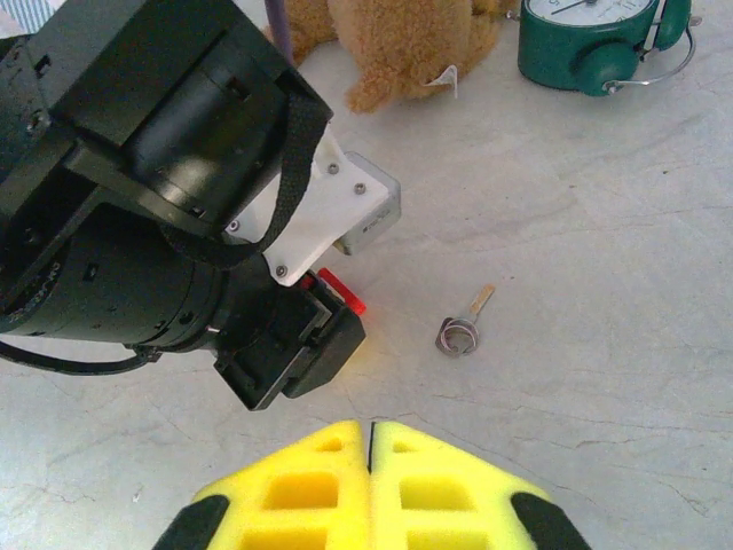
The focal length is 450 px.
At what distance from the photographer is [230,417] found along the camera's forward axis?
0.312 metres

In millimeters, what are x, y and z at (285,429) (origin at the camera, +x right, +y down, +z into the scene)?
(-50, 100, 295)

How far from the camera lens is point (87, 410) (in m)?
0.356

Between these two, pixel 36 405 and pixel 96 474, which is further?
pixel 36 405

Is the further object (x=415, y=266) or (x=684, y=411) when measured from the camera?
(x=415, y=266)

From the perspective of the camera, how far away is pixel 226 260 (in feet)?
0.515

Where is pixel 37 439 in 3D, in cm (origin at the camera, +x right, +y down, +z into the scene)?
(-26.3, 13.2, 36.1)

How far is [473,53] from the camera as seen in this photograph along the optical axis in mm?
353

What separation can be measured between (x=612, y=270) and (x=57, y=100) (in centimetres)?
27.8

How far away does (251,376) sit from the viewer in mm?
220

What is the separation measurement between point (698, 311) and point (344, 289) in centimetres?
20.3

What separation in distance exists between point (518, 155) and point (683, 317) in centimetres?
14.8

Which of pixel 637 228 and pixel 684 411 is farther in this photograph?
pixel 637 228

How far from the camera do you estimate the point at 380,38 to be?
1.009 feet

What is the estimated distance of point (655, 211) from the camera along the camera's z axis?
27.4cm

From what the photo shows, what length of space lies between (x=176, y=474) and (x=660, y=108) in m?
0.412

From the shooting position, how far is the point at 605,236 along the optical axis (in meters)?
0.278

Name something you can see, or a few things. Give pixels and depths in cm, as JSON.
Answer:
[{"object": "key", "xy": [462, 327], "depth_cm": 28.1}]
